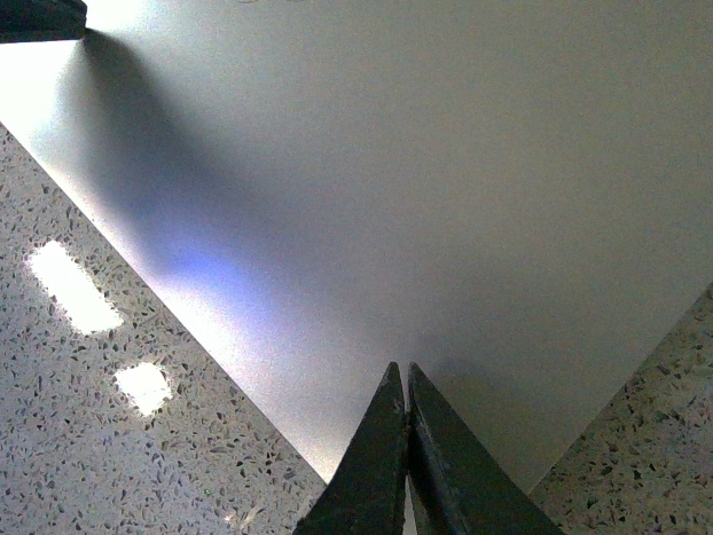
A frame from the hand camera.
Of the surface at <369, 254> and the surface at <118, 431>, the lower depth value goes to the surface at <369, 254>.
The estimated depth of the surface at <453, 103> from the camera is 5.0 in.
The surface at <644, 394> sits 4.8 in from the camera.
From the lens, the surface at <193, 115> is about 5.8 in away.
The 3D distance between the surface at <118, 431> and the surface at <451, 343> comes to 4.6 in.
